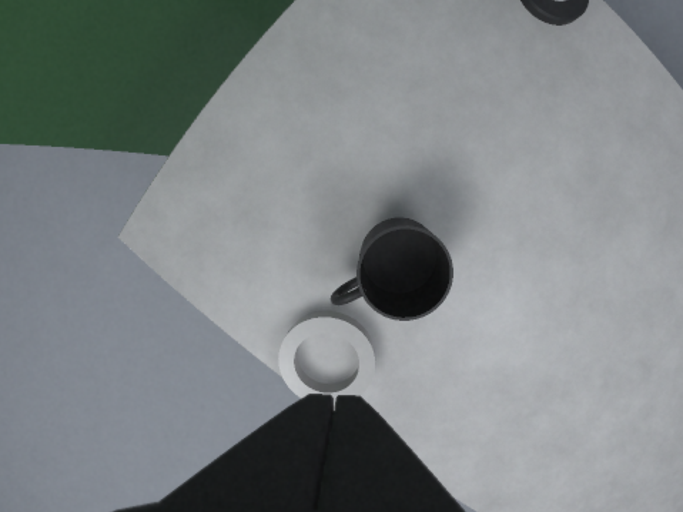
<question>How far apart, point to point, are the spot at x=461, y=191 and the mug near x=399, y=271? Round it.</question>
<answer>11 cm</answer>
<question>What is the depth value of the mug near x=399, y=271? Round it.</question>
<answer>49 cm</answer>
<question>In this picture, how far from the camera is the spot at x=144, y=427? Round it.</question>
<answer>131 cm</answer>
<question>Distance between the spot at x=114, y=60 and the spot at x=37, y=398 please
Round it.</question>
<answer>140 cm</answer>
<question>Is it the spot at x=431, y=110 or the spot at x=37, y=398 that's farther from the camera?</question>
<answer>The spot at x=37, y=398</answer>
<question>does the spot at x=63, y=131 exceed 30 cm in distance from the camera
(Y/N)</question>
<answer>Y</answer>
